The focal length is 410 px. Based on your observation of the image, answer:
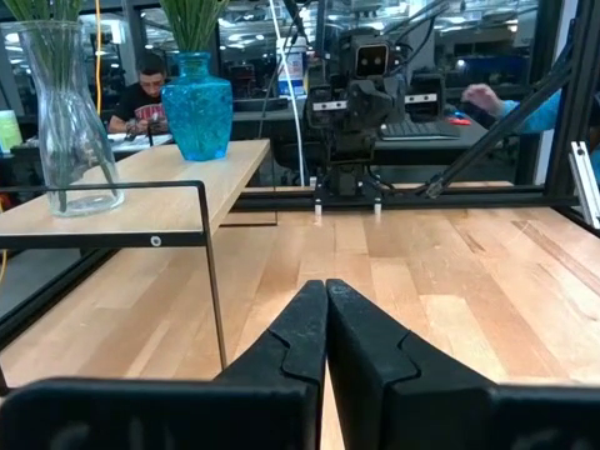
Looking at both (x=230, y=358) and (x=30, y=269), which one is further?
(x=30, y=269)

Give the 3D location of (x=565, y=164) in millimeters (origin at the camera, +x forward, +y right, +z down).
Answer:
(701, 441, -101)

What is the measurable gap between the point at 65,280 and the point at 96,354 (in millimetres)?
168

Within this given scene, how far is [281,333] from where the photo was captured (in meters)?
0.07

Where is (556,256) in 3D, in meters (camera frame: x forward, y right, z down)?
(0.550, 0.335, 0.042)

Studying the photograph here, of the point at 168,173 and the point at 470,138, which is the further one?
the point at 470,138

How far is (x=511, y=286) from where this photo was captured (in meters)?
0.48

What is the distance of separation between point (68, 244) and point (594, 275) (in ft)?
1.84

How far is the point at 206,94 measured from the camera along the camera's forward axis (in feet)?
1.55

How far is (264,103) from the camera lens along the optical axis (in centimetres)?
110.2

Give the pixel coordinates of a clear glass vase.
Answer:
(70, 119)

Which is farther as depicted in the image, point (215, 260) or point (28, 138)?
point (28, 138)

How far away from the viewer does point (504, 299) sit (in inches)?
17.98

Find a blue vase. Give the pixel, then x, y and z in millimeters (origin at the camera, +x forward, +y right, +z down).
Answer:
[198,106], at (475, -122, -140)

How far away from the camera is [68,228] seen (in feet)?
0.94

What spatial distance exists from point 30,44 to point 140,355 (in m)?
0.28

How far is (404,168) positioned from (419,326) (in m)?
0.67

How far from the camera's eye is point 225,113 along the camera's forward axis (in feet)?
1.64

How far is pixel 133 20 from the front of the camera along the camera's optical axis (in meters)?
3.21
